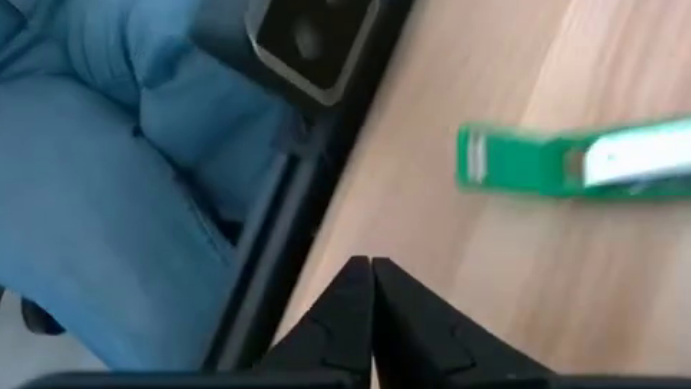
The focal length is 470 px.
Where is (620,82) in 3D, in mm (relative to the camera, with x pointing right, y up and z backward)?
(75, 30, -129)

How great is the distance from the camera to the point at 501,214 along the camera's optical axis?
13.6 cm

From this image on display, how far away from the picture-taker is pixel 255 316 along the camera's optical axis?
0.159 meters

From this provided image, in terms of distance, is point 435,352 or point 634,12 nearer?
point 435,352

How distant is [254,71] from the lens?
0.433 feet

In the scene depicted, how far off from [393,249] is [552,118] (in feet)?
0.199

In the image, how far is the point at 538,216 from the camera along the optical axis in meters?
0.132

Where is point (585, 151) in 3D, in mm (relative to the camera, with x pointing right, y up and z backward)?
(62, 11, -123)

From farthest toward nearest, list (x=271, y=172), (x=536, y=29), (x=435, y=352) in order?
(x=271, y=172) → (x=536, y=29) → (x=435, y=352)

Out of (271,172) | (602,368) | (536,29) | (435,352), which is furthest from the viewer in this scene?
(271,172)

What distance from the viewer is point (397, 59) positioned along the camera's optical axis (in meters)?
0.162

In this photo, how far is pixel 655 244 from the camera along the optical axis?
0.388 ft

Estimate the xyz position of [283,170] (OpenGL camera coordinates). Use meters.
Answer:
(-0.022, 0.008, -0.162)

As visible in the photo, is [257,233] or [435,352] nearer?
[435,352]

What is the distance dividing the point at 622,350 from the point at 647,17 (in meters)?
0.089

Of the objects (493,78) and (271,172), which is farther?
(271,172)

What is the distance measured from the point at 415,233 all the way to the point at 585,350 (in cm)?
5.6

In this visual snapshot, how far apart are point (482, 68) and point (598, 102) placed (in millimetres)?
35

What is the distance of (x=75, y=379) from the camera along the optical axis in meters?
0.034

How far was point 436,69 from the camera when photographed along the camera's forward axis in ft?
0.506

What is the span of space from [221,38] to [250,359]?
10.7cm

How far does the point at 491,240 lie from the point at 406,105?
53mm

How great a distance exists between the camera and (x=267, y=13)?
12.7 cm
